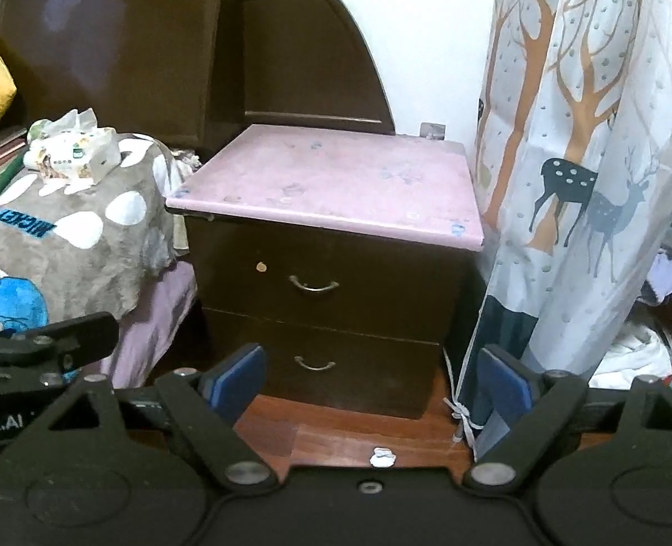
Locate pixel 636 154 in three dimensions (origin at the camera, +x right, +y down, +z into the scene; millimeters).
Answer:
(302, -118, 324)

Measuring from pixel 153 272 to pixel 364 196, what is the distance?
379 mm

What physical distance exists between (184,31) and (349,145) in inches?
16.08

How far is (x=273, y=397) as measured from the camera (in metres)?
0.90

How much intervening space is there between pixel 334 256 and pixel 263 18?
1.765ft

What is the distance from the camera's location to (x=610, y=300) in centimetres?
40.3

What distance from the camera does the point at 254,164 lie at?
70.6 centimetres

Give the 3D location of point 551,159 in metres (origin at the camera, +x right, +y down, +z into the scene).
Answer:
(0.261, -0.137, 0.440)

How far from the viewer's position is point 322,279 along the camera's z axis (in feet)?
2.11

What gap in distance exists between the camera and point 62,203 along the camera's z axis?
21.30 inches

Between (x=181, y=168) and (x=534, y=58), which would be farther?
(x=181, y=168)

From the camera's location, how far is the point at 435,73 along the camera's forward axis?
2.563ft

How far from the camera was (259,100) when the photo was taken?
0.85m

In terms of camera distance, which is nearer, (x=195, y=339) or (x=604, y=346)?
(x=604, y=346)

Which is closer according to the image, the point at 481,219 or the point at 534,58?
the point at 534,58

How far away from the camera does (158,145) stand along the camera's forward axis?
2.329ft

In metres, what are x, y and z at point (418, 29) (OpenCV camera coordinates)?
(0.160, -0.499, 0.729)

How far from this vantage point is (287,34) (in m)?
0.75

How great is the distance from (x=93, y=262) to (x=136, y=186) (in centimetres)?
16.7

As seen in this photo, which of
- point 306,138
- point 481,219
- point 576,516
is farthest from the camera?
point 306,138

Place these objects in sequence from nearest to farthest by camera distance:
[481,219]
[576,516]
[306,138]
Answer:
[576,516] < [481,219] < [306,138]

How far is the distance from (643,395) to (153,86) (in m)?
0.87

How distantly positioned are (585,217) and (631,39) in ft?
0.72
